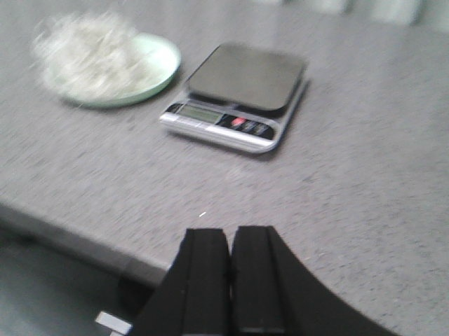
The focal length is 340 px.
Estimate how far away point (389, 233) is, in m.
0.33
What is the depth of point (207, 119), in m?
0.41
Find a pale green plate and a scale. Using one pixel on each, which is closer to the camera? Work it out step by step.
Pale green plate: pixel (164, 55), depth ≈ 55.0 cm
Scale: pixel (237, 101), depth ≈ 41.9 cm
Compare the depths: 41.9 < 55.0
Closer to the camera: scale
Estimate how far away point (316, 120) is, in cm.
45.4
